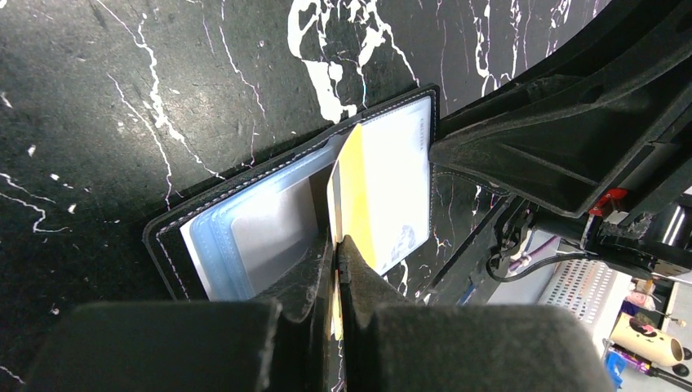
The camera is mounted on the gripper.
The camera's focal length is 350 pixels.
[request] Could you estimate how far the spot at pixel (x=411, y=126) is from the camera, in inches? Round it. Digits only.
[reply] 7
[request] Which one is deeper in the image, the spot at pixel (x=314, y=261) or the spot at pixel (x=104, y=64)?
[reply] spot at pixel (x=314, y=261)
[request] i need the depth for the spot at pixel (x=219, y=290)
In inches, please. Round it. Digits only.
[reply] 5
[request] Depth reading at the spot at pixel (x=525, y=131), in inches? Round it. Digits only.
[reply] 7
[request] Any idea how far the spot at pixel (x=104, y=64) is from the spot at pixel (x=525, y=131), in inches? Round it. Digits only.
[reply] 7
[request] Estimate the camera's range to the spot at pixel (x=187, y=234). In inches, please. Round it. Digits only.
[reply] 4
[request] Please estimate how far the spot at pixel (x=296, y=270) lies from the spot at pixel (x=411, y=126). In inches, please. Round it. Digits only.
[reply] 4
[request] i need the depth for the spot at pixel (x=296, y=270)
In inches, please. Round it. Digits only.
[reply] 4
